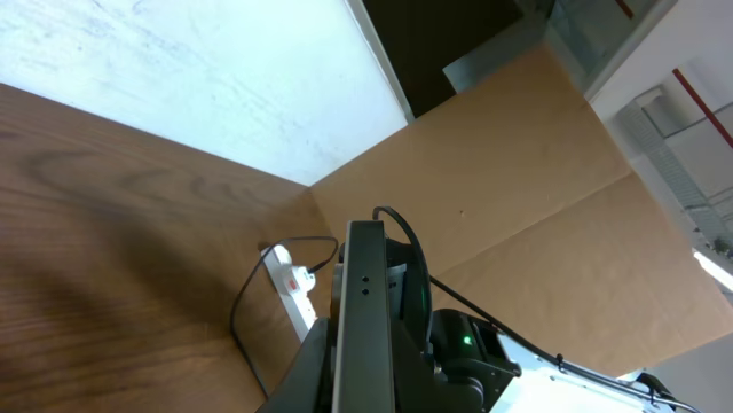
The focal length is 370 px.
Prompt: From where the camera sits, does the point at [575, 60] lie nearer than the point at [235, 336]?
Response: Nope.

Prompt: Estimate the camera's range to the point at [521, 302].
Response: I'd say 92 cm.

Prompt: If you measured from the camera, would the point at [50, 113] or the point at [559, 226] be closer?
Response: The point at [50, 113] is closest.

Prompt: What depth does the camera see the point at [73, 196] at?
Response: Depth: 39 cm.

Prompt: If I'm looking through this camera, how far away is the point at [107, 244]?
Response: 40 cm, roughly.

